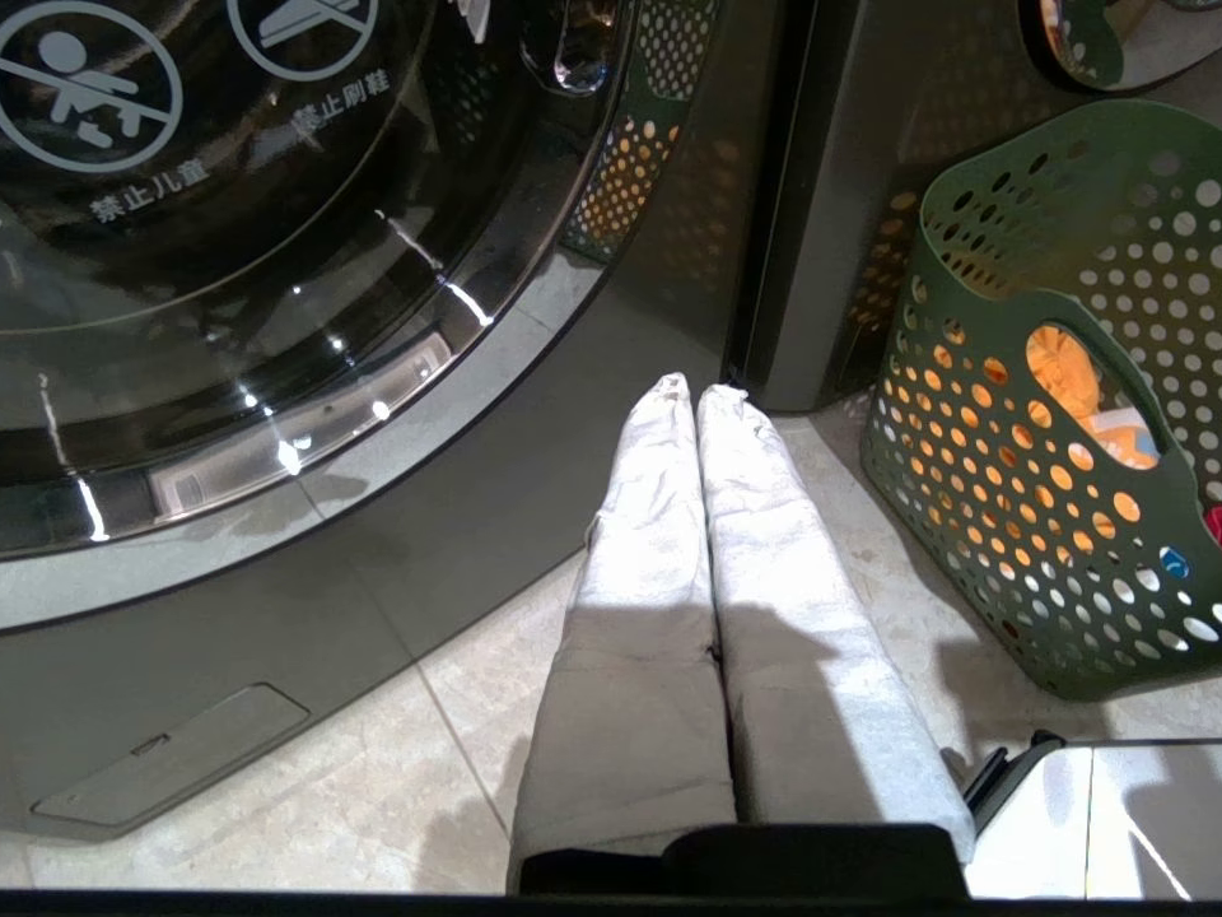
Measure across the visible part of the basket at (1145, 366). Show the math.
Real span ≈ 43.3 cm
Edge pixels: (1145, 101), (1145, 684)
Span in the image = 684 - 101 = 583 px
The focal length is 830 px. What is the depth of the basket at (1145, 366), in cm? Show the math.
Depth = focal length × real span / span in the image = 830 × 43.3 / 583 = 61.6 cm
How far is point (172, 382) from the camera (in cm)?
38.0
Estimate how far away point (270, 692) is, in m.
0.61
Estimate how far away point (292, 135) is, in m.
0.31
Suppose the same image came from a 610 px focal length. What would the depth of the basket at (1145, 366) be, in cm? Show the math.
Depth = focal length × real span / span in the image = 610 × 43.3 / 583 = 45.3 cm
